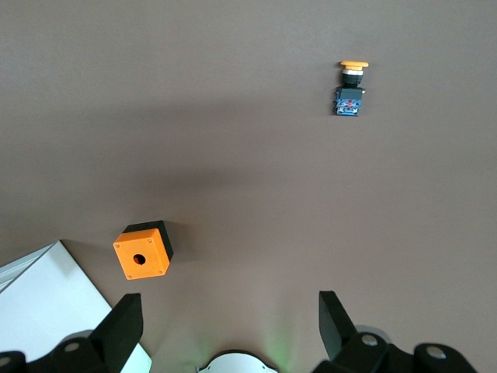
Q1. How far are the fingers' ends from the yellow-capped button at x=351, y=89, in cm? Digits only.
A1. 37.8

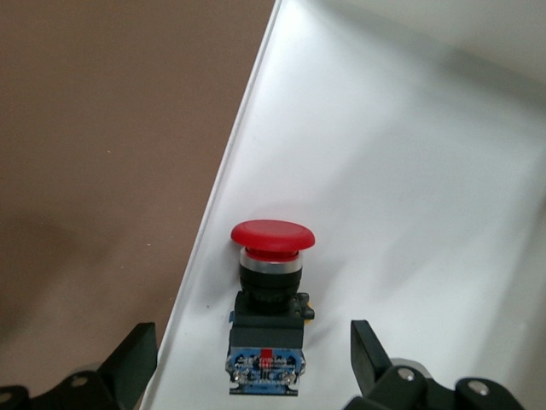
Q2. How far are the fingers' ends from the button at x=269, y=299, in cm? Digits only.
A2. 2.2

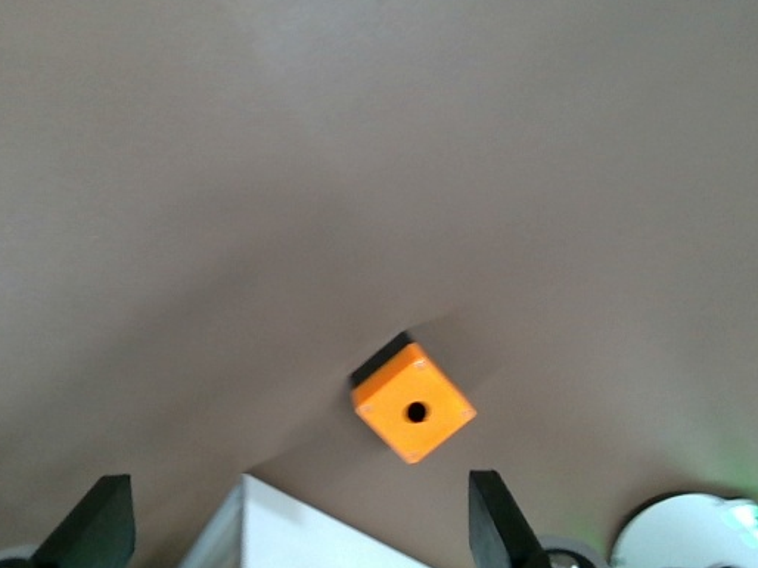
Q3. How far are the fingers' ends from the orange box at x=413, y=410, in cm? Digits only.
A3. 35.3

